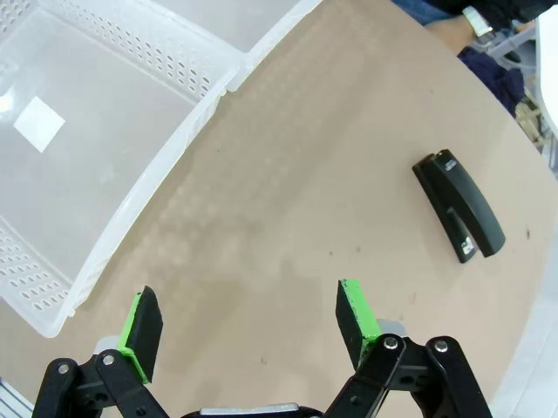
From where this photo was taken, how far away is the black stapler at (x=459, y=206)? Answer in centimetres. ~26.4 cm.
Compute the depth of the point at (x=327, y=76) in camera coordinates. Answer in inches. ~11.2 in.
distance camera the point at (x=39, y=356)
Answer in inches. ~7.7 in.
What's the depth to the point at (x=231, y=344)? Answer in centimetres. ~23.9 cm.
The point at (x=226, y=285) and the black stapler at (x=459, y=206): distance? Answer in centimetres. ~22.1 cm.
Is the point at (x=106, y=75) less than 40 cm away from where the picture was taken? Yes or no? Yes.
